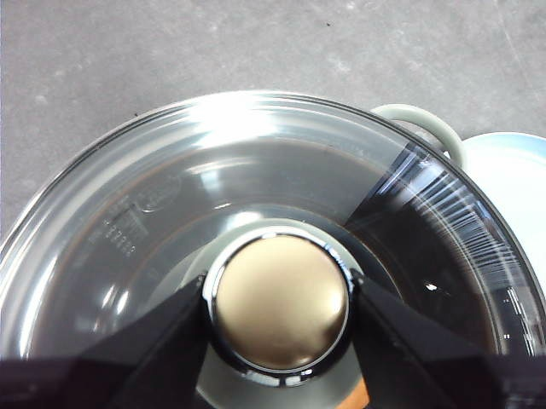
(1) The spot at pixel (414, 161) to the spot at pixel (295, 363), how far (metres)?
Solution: 0.139 metres
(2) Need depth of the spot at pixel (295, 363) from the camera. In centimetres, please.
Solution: 9.7 centimetres
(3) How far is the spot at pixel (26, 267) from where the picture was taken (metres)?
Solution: 0.172 metres
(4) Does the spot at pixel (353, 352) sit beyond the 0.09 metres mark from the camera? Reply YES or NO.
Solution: YES
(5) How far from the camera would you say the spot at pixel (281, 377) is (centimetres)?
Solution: 9.9 centimetres
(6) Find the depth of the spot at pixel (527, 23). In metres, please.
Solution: 0.443 metres
